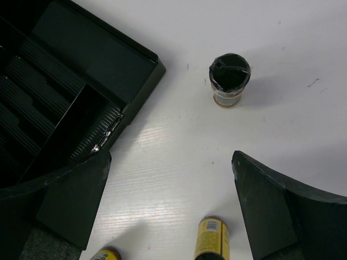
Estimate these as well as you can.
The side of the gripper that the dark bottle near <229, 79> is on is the right.
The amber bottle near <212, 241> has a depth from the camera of 9.1 inches.
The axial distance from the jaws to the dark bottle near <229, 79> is 3.7 inches.
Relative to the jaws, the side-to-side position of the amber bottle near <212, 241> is 1.7 inches right.
